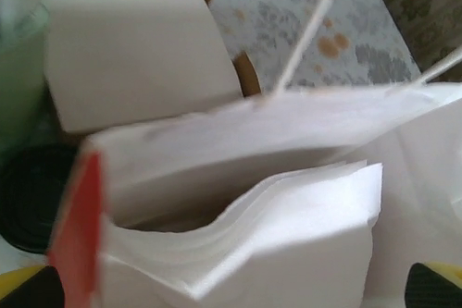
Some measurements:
left or right for the round black lid near (x=27, y=195)
left
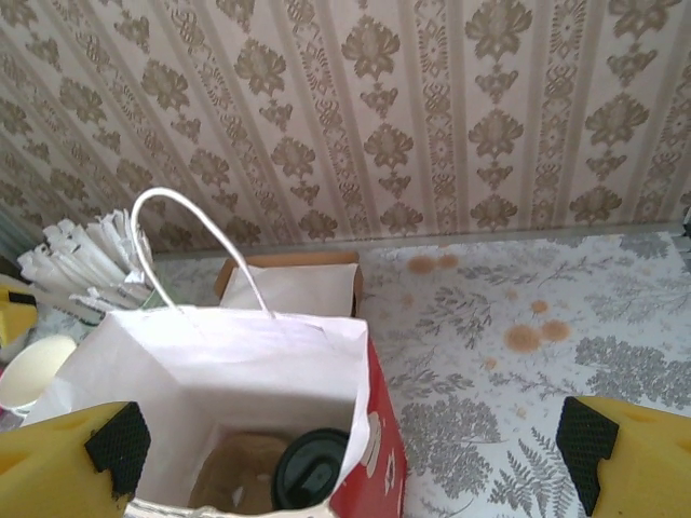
left or right for the takeout coffee near (x=313, y=469)
left
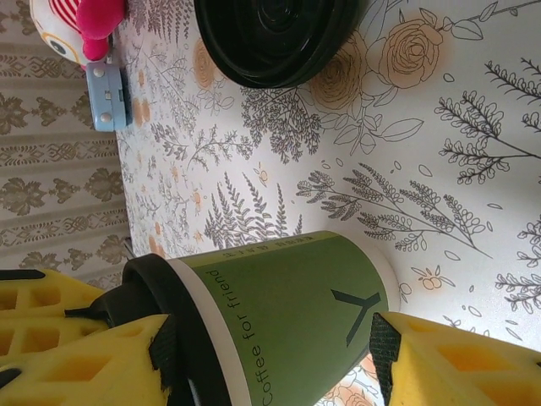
left or right for the lid near (x=170, y=288)
left
